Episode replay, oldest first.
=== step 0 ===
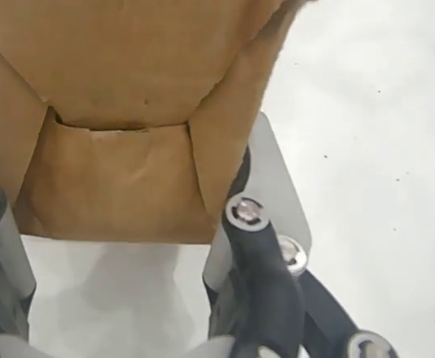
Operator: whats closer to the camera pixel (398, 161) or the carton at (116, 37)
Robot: the carton at (116, 37)
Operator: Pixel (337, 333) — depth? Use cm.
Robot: 8.7 cm
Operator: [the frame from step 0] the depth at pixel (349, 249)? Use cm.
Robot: 18.3 cm
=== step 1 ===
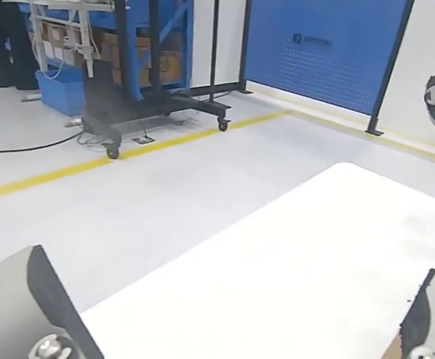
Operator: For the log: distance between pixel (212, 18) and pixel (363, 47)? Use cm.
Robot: 133.7 cm
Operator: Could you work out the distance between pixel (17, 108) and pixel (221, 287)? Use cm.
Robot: 298.2 cm
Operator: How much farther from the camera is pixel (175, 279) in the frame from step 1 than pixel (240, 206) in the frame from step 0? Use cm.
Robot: 29.9 cm
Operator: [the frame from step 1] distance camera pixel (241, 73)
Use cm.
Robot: 400.4 cm
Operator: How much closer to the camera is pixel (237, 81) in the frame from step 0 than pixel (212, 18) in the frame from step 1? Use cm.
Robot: 325.3 cm
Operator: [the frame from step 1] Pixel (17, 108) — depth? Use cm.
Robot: 285.5 cm
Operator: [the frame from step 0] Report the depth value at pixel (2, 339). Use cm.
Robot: 6.2 cm
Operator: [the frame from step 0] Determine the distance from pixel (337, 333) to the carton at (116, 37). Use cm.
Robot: 7.1 cm
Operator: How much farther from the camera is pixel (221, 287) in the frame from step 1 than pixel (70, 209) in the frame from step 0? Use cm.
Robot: 28.7 cm
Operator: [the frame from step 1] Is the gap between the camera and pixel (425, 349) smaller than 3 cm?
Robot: no
